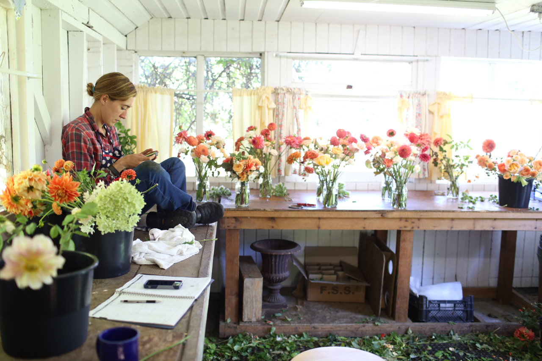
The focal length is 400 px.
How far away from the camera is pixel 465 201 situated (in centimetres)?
343

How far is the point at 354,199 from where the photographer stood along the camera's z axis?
3.45m

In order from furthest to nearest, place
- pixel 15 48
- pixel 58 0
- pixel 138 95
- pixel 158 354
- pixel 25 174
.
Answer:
pixel 138 95, pixel 58 0, pixel 15 48, pixel 25 174, pixel 158 354

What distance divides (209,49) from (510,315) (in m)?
3.85

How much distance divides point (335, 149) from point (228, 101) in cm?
145

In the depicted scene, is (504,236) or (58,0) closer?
(58,0)

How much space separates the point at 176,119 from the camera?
4.00 metres

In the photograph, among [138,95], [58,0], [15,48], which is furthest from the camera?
[138,95]

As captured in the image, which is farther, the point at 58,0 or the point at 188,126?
the point at 188,126

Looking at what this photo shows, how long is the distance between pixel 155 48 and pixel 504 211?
3400 mm

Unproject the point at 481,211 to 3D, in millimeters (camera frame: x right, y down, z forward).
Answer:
(1634, 240, 3072)

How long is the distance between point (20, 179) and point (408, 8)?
3074 millimetres

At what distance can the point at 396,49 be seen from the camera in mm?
3992

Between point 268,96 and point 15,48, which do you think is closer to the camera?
point 15,48

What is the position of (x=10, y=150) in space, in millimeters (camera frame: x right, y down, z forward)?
(-1481, -169, 2250)

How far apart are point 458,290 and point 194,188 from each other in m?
2.60

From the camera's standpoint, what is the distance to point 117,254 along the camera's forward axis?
4.99 feet

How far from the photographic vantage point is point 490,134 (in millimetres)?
4238

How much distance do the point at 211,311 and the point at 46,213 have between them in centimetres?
253

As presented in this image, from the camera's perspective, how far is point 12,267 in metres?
0.80

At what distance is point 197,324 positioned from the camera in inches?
45.8

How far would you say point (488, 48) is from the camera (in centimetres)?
411

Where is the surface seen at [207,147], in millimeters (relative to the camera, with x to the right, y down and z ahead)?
(-488, -253, 3025)
